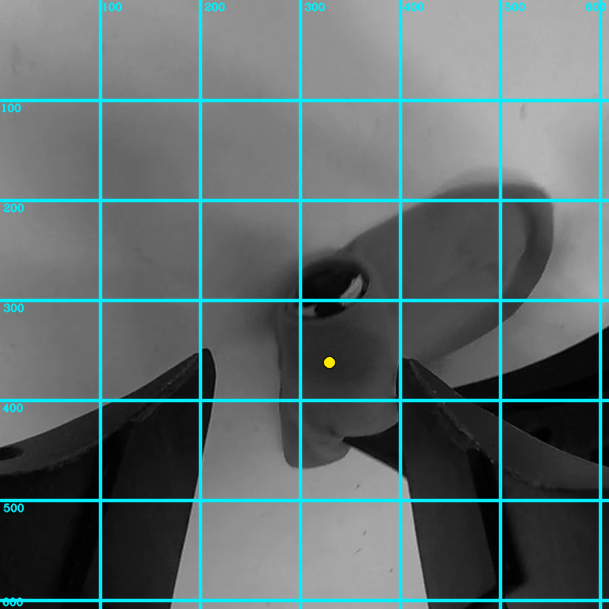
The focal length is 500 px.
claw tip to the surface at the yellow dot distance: 0.032 m
